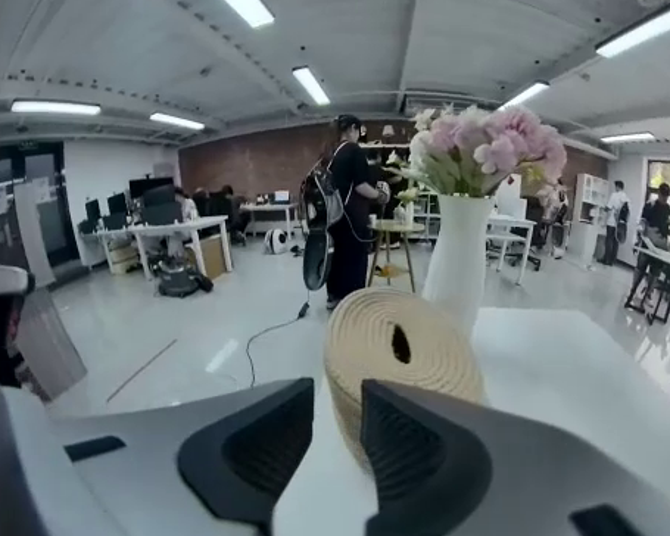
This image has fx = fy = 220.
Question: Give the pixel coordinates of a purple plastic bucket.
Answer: I don't see any purple plastic bucket in this image.

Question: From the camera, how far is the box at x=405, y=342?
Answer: Around 0.24 meters

